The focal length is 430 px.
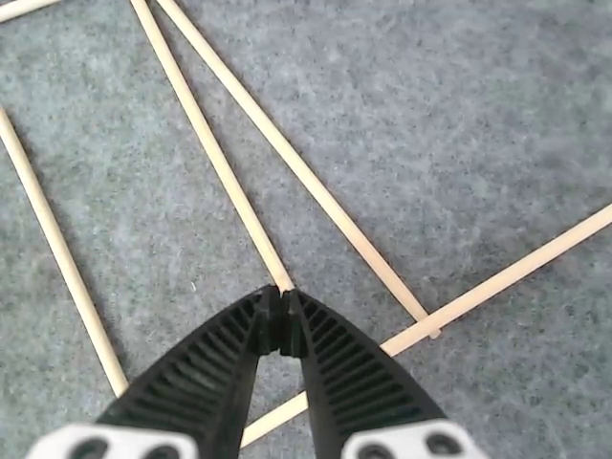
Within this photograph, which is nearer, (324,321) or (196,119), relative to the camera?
(324,321)

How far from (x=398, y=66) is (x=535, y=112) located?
2.19 inches

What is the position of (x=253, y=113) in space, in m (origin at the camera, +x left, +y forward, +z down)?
(0.025, 0.174, -0.047)

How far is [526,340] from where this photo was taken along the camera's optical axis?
15.6cm

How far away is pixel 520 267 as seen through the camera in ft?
0.52

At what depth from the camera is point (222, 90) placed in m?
0.18

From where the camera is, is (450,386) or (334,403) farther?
(450,386)

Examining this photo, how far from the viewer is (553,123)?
0.16 meters

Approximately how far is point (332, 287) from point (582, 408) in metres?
0.10

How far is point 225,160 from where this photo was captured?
0.17 m

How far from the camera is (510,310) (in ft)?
0.52

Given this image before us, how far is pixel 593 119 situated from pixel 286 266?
0.13m

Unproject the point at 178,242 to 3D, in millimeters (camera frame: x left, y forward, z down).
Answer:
(55, 173, 5)

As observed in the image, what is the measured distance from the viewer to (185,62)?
0.598ft

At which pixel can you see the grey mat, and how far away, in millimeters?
(430,115), 169 millimeters

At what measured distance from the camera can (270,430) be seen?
0.526ft

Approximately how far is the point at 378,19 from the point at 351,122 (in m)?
0.04

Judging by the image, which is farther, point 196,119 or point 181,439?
point 196,119
